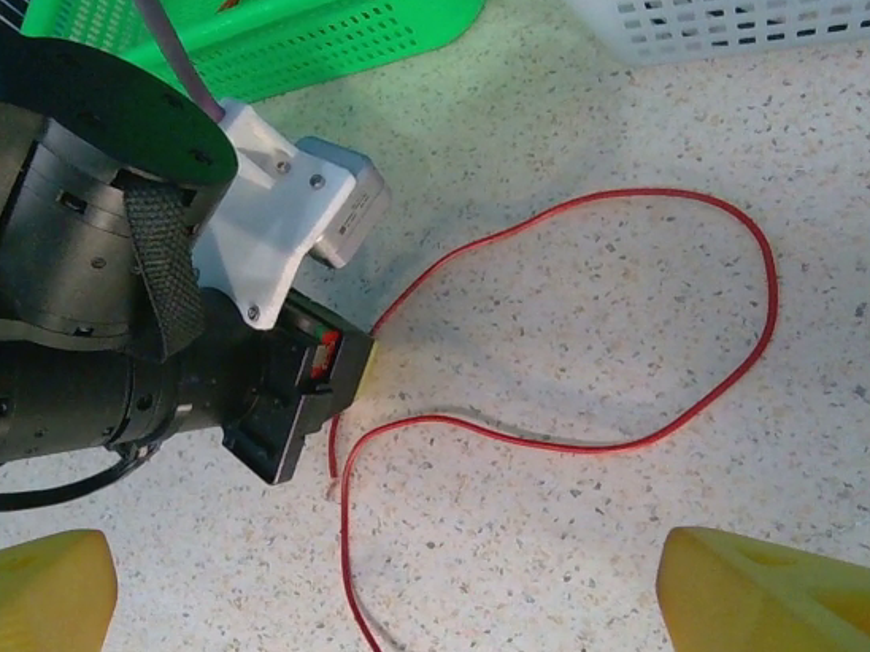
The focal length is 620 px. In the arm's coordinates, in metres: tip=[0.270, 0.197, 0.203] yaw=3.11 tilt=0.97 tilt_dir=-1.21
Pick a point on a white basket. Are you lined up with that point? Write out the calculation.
White basket: at (661, 3)
Going straight down, the gripper lands at: (615, 584)
Gap right in the image ≈ 0.061 m
Gap up in the image ≈ 0.210 m
Image right, in the arm's axes = (cos(yaw), sin(yaw)) = (cos(3.11), sin(3.11)) = (-1.000, 0.032)
Image up, in the arm's axes = (-sin(yaw), cos(yaw)) = (-0.032, -1.000)
Move = gap right · image right + gap up · image up = 0.061 · (-1.000, 0.032) + 0.210 · (-0.032, -1.000) = (-0.068, -0.208) m
New position = tip + move = (0.270, 0.197) + (-0.068, -0.208) = (0.202, -0.011) m
Distance to move = √((-0.068)² + (-0.208)²) = 0.219 m
Lined up (within 0.02 m)? 0.219 ≥ 0.02, so no
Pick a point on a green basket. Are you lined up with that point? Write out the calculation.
Green basket: at (346, 8)
Going straight down, the gripper lands at: (615, 584)
Gap right in the image ≈ -0.080 m
Gap up in the image ≈ 0.285 m
Image right, in the arm's axes = (cos(yaw), sin(yaw)) = (cos(3.11), sin(3.11)) = (-1.000, 0.032)
Image up, in the arm's axes = (-sin(yaw), cos(yaw)) = (-0.032, -1.000)
Move = gap right · image right + gap up · image up = -0.080 · (-1.000, 0.032) + 0.285 · (-0.032, -1.000) = (0.071, -0.288) m
New position = tip + move = (0.270, 0.197) + (0.071, -0.288) = (0.341, -0.091) m
Distance to move = √(0.071² + (-0.288)²) = 0.297 m
Lined up (within 0.02 m)? 0.297 ≥ 0.02, so no
